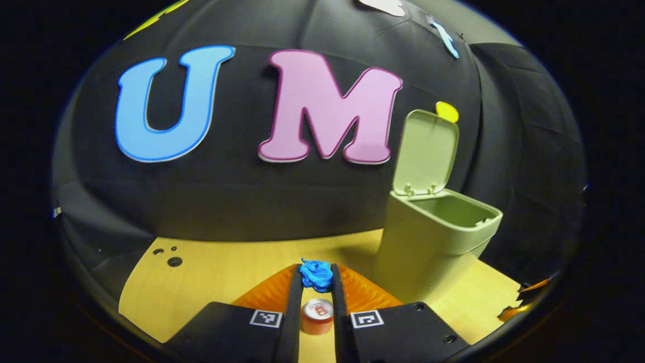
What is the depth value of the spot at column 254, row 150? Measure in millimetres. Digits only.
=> 377
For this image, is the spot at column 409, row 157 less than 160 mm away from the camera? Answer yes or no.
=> No
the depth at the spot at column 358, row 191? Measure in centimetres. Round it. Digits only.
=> 52
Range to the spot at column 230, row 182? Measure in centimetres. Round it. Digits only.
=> 39
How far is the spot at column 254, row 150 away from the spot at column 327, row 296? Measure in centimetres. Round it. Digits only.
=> 42
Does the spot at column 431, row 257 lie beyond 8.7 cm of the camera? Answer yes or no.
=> Yes
